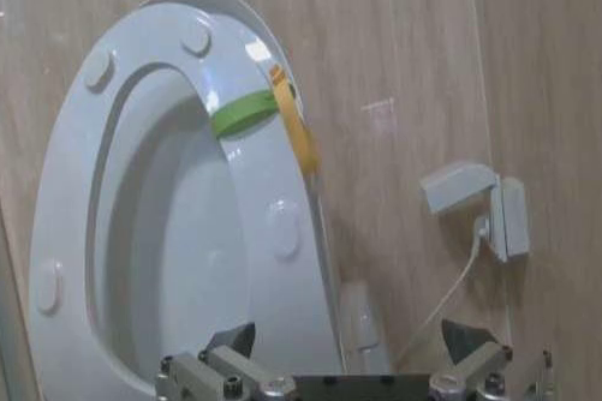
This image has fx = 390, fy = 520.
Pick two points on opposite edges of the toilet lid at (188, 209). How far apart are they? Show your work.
Real span: about 34.2 cm
Opposite edges: (33, 236), (305, 189)
Span in pixels = sqrt((305 - 33)^2 + (236 - 189)^2) = 276 px
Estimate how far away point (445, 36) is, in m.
0.794
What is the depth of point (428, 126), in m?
0.804
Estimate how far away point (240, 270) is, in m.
0.539
